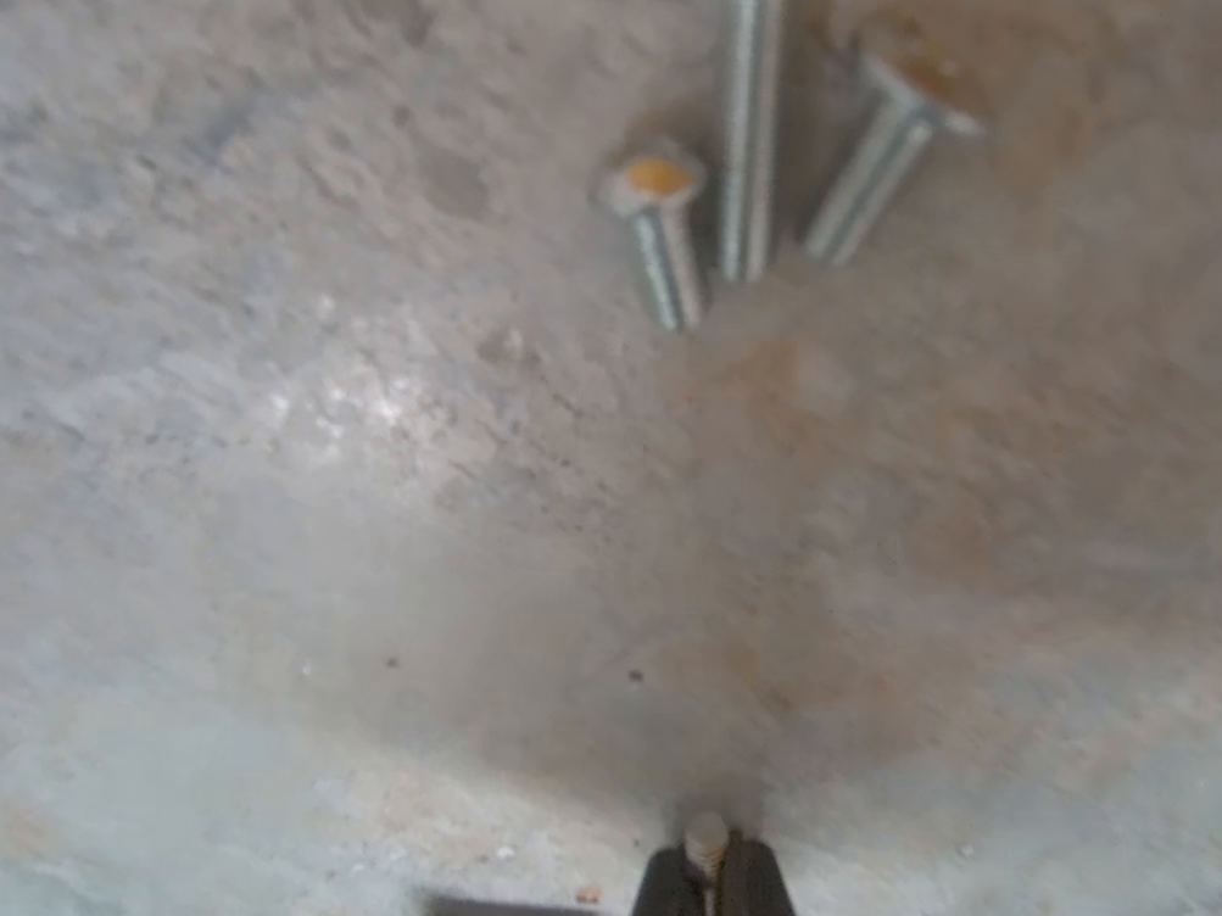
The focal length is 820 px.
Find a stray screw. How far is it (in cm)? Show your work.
Location: (647, 195)
Edges: (637, 156), (703, 293)
Size in the image = √((703 - 637)² + (293 - 156)²) = 152 px
True size ≈ 1.2 cm
Distance = focal length × true size / size in the image = 820 × 1.2 / 152 = 6.5 cm
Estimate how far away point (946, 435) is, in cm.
7.6
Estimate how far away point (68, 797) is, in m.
0.097
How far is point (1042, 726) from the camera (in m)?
0.090
